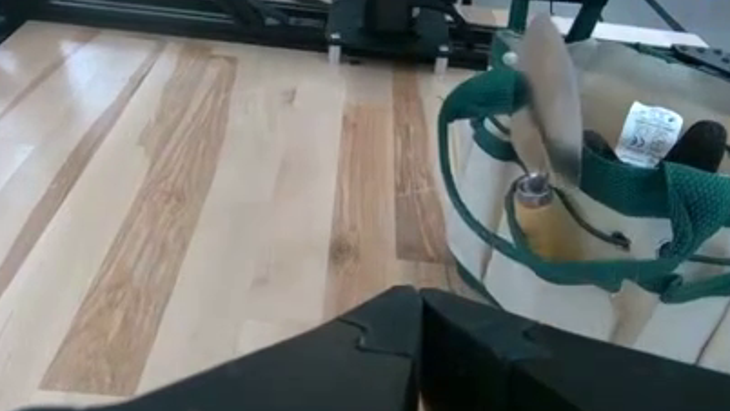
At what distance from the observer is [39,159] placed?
416 millimetres

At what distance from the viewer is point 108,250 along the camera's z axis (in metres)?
0.356

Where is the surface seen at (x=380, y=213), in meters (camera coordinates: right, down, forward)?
(0.011, 0.006, 0.413)

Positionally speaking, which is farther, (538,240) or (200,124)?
(200,124)

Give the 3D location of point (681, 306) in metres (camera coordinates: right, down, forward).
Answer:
(0.131, 0.042, 0.242)

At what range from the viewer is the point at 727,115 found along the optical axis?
0.284 metres

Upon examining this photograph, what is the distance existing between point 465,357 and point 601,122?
249 millimetres

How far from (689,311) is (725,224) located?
0.132ft

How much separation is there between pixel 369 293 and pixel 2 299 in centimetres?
20.4

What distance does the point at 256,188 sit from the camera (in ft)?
1.374

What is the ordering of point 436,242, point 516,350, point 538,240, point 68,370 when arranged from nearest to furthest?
point 516,350
point 538,240
point 68,370
point 436,242

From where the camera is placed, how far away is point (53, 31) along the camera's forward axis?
566mm

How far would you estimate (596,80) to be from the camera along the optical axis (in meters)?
0.312

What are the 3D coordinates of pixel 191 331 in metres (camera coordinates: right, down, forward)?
(-0.094, 0.068, 0.317)

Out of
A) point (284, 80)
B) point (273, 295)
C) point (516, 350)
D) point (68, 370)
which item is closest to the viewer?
point (516, 350)

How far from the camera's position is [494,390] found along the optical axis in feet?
0.213

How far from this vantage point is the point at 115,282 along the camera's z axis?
33.8 centimetres

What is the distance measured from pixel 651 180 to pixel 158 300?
25.7 cm

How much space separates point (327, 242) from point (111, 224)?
13.8cm

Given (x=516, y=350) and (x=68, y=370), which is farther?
(x=68, y=370)

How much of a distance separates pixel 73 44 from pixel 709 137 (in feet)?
1.745

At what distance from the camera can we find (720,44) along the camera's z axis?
308.9cm
